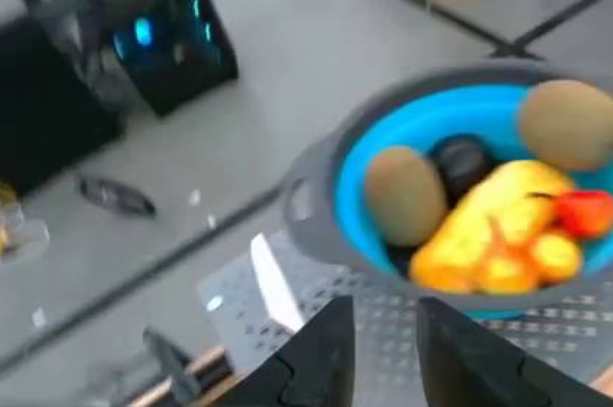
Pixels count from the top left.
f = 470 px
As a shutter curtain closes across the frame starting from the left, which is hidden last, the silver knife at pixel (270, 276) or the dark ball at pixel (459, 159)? The dark ball
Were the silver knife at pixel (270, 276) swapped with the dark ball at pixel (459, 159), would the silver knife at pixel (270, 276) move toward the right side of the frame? Yes
